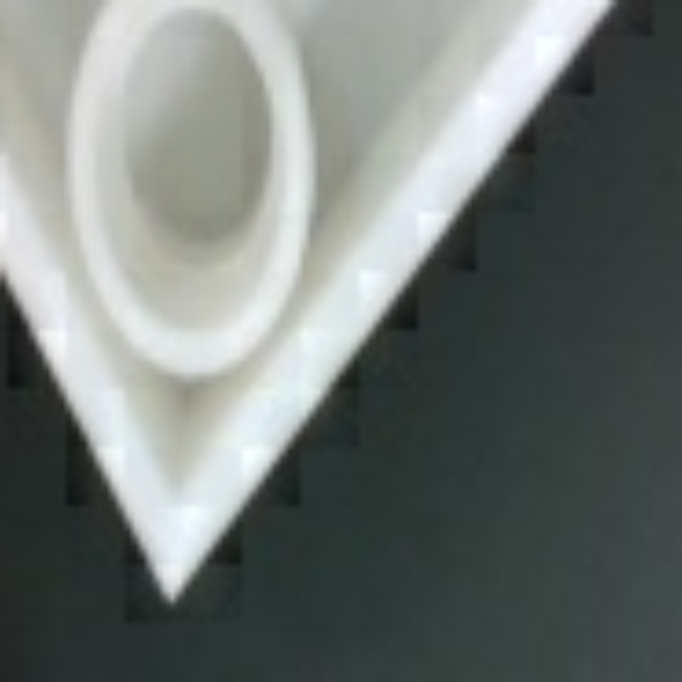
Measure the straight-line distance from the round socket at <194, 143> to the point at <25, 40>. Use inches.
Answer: Around 1.1 inches, point to point.
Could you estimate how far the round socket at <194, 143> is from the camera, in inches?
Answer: Somewhere near 7.2 inches.
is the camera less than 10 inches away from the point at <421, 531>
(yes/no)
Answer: yes
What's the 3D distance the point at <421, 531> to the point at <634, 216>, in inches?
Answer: Estimated: 1.8 inches.
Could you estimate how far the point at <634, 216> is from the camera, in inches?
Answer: It's about 7.5 inches away.
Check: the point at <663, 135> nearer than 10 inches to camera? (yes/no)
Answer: yes
